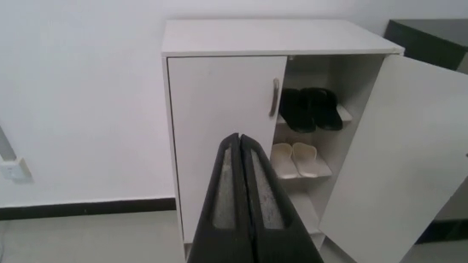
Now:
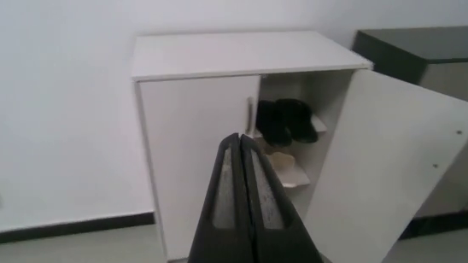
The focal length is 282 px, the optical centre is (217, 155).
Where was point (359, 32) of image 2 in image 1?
[391, 22]
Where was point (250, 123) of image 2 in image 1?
[275, 106]
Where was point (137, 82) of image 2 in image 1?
[166, 58]
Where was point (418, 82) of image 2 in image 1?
[453, 70]
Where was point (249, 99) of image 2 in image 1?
[275, 81]
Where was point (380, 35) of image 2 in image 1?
[413, 24]
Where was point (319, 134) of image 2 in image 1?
[344, 123]
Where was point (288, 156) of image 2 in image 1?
[309, 147]
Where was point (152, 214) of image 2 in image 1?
[173, 200]
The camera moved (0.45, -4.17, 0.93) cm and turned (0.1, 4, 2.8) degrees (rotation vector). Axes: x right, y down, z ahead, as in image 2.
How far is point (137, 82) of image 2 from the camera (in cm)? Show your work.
In image 1: (166, 58)
Lens distortion: small
Corrected for the turn = (166, 58) rotated by (-0.1, -4, -2.8) degrees = (141, 60)
Parallax in y = 60 − 82 = -22 px
Pixels from centre = 60 − 155 = -95 px
Depth = (focal length × move down − pixels from centre × move ahead) / parallax = (282 × (-4.17) − (-95) × 0.93) / (-22) = (-1175.94 − (-88.35)) / (-22) = -1087.59 / (-22) = 49.4 cm
